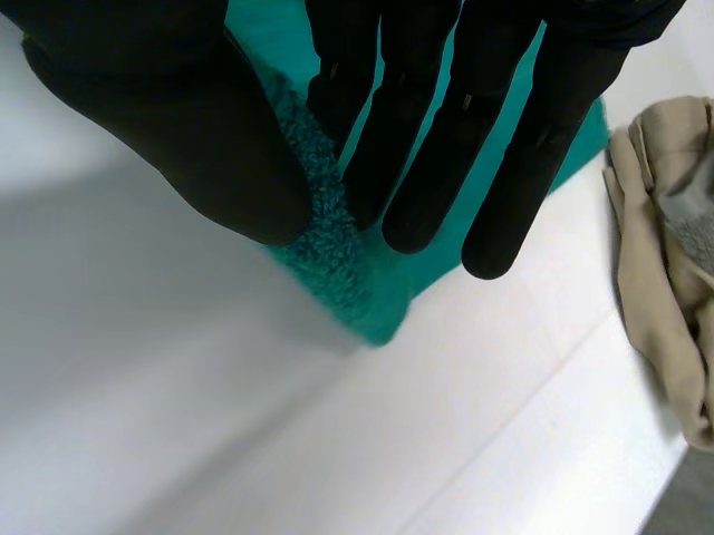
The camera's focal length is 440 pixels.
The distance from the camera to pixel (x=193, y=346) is 17.4 centimetres.
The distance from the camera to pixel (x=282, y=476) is 18.3 centimetres.
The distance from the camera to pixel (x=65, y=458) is 15.1 centimetres.
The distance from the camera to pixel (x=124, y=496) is 15.7 centimetres.
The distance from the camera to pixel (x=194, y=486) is 16.7 centimetres.
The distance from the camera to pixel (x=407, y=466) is 21.1 centimetres.
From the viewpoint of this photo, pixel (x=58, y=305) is 15.5 centimetres away.
